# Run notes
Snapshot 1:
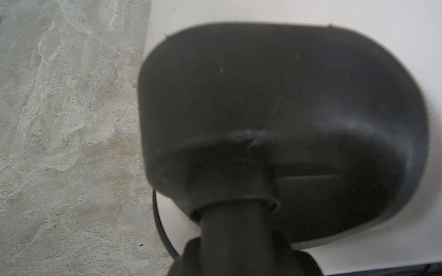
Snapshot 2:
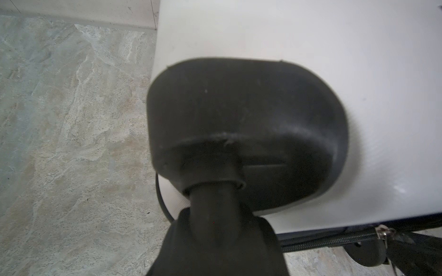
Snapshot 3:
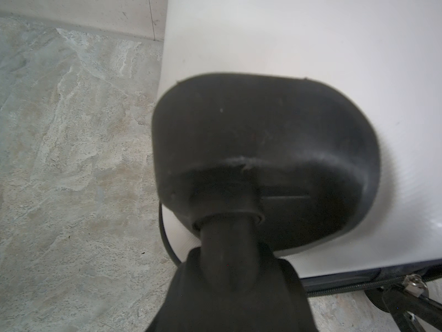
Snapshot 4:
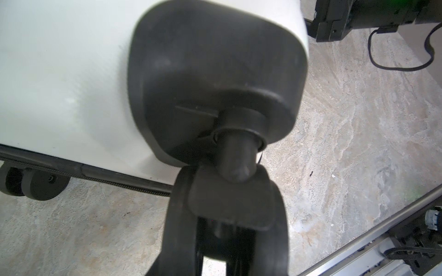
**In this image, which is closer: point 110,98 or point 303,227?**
point 110,98

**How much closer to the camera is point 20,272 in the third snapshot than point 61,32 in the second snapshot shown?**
12.7 centimetres

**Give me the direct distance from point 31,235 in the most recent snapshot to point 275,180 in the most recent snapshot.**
38.8 centimetres

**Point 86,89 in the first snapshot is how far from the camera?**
31.0 centimetres

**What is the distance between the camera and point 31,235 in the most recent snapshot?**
22.3 centimetres

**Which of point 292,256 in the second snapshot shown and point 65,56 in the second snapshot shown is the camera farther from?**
point 65,56 in the second snapshot shown

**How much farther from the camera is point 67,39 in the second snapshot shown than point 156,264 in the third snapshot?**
10.1 centimetres

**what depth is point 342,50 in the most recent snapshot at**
38.5 centimetres

